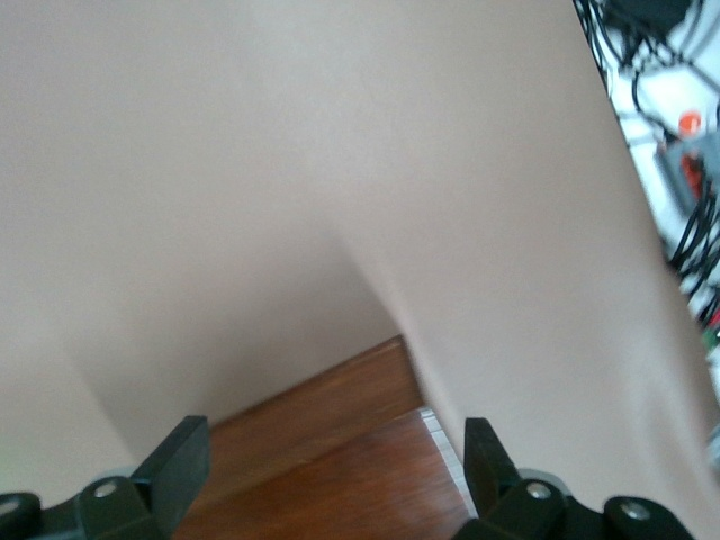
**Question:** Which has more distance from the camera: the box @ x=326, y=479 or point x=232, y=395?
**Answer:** point x=232, y=395

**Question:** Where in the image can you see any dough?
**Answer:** not found

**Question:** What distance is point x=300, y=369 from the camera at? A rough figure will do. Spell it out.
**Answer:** twenty-three inches

